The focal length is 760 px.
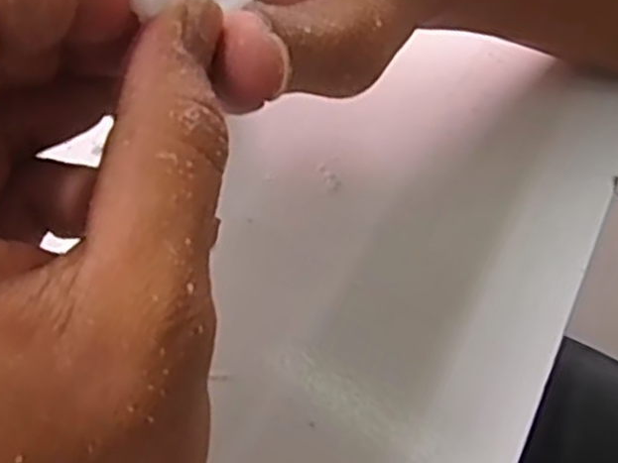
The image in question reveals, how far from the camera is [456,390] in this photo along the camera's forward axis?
254 mm

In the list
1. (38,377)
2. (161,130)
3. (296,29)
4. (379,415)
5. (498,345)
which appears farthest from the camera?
(498,345)

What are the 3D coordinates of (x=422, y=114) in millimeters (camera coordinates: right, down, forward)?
(45, -48, 319)

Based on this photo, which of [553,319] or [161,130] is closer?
[161,130]

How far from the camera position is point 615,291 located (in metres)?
1.476

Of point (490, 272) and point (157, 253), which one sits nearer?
point (157, 253)

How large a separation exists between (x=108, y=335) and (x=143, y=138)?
0.036m

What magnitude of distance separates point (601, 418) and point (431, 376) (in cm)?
31.2

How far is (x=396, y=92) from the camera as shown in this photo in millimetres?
322

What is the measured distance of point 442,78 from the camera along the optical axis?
33.0 centimetres

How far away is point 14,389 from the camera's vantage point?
104 millimetres

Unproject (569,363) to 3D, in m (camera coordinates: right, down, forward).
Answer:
(0.169, 0.086, 0.543)

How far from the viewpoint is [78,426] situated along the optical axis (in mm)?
111

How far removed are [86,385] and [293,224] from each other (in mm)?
165

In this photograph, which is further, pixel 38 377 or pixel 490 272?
pixel 490 272

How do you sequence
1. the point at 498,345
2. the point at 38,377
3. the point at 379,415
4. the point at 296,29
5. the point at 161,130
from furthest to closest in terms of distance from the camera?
the point at 498,345
the point at 379,415
the point at 296,29
the point at 161,130
the point at 38,377

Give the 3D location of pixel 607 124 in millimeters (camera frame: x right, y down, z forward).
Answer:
(121, -45, 336)

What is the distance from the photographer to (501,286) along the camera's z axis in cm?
28.0

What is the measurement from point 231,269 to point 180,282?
130 millimetres

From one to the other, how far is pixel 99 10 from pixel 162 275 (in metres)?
0.052

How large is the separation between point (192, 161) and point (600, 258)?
140.8 cm

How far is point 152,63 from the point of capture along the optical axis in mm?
137

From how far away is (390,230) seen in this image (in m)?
0.282
